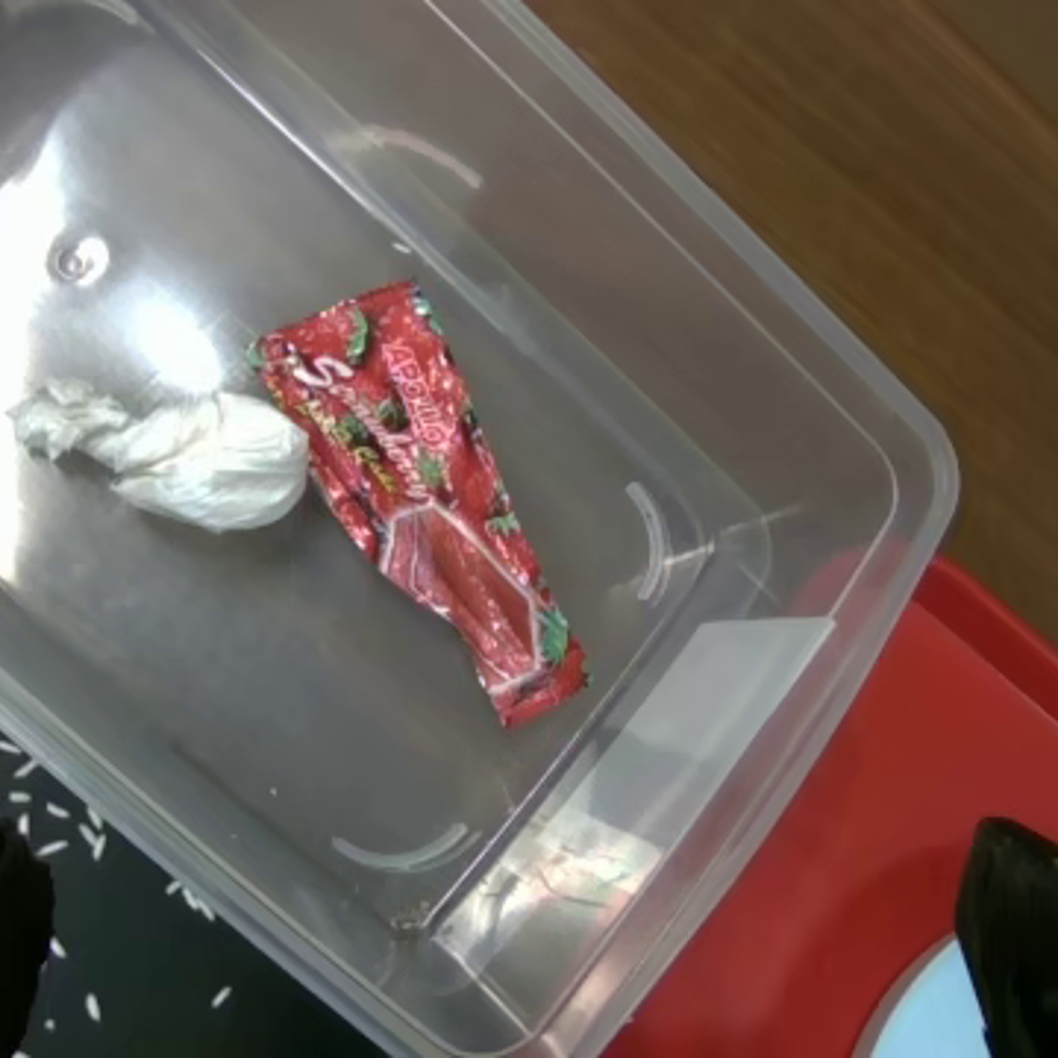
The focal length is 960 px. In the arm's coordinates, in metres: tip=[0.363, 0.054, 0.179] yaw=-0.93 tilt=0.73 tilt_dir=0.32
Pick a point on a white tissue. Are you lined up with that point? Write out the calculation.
White tissue: pixel (204, 456)
Where the gripper would land if lowered vertically: (319, 795)
Gap right in the image ≈ -0.037 m
Gap up in the image ≈ 0.085 m
Image right, in the arm's axes = (cos(yaw), sin(yaw)) = (cos(-0.93), sin(-0.93)) = (0.598, -0.802)
Image up, in the arm's axes = (-sin(yaw), cos(yaw)) = (0.802, 0.598)
Move = gap right × image right + gap up × image up = -0.037 × (0.598, -0.802) + 0.085 × (0.802, 0.598) = (0.046, 0.081) m
Target = tip + move = (0.363, 0.054) + (0.046, 0.081) = (0.409, 0.135) m
Length of the move = √(0.046² + 0.081²) = 0.093 m
Lined up (within 0.02 m)? 0.093 ≥ 0.02, so no
